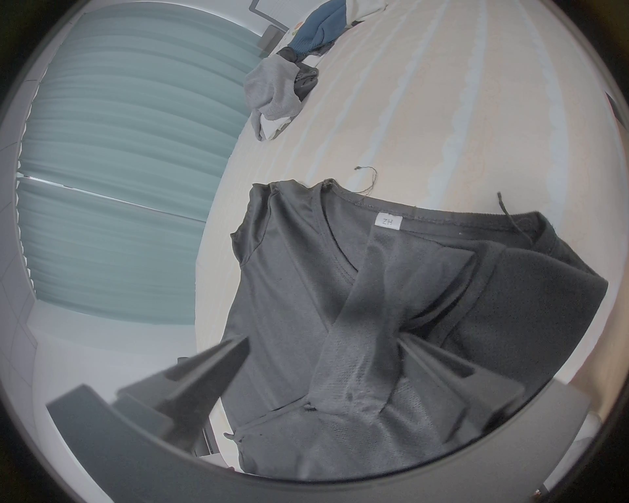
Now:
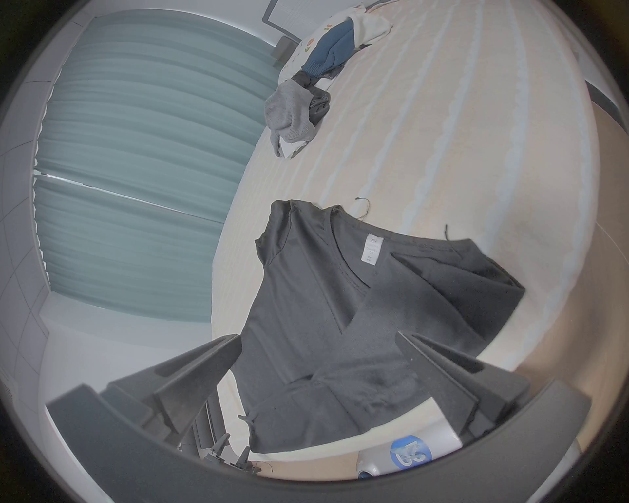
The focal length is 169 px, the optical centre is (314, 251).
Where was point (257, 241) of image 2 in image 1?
[232, 235]
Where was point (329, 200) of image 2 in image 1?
[318, 176]
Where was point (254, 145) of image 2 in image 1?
[237, 136]
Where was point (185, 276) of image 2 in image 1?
[169, 278]
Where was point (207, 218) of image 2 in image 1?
[190, 216]
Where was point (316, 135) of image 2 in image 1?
[302, 109]
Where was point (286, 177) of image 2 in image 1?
[268, 159]
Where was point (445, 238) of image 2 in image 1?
[502, 211]
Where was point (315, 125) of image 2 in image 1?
[302, 99]
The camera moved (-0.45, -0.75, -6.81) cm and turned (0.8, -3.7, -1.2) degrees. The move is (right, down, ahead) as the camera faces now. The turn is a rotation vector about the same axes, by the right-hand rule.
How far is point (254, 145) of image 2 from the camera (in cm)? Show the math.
Same point in image 1: (237, 136)
Lens distortion: too large to triangulate
Depth ≈ 128.2 cm
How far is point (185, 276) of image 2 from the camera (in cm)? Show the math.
Same point in image 1: (169, 278)
Lens distortion: too large to triangulate
Depth ≈ 167.5 cm
